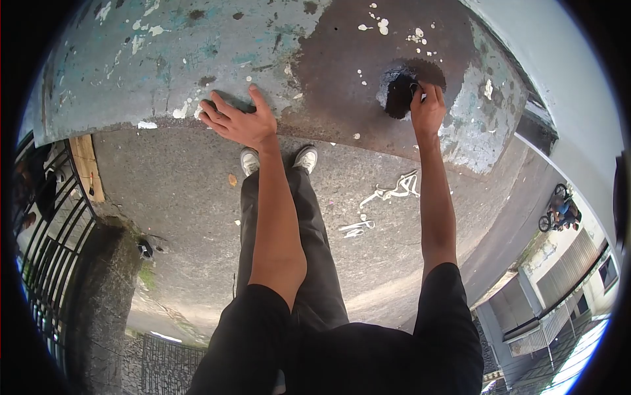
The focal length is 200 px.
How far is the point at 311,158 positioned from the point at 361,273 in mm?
1564

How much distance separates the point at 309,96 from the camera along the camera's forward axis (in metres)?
0.357

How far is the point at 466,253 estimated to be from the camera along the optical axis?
3.119 m

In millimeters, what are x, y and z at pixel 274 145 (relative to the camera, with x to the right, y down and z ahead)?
(-85, -105, 359)

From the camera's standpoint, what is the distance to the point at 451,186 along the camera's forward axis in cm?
148.8

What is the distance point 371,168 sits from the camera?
3.889 ft

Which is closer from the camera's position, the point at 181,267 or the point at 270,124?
the point at 270,124

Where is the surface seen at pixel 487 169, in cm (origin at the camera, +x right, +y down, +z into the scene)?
(69.1, -13.6, 61.8)

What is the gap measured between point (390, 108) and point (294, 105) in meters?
0.219

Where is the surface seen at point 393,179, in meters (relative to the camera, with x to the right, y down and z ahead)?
(0.492, -0.150, 1.292)

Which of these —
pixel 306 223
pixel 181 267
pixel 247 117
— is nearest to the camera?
pixel 247 117

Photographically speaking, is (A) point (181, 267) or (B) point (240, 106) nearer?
(B) point (240, 106)

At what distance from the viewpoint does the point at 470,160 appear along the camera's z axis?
1.845ft

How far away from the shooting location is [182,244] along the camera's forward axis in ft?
4.233

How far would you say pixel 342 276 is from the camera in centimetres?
203.9

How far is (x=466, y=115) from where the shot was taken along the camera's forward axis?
0.439 m

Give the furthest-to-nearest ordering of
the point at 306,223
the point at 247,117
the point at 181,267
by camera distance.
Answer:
the point at 181,267 > the point at 306,223 > the point at 247,117

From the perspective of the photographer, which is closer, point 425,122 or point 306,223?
point 425,122

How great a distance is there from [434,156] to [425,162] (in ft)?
0.085

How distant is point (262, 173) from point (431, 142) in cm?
33.6

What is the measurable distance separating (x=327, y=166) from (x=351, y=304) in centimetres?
251.9

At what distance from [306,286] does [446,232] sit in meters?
0.412

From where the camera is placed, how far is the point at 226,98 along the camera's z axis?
32.2 centimetres
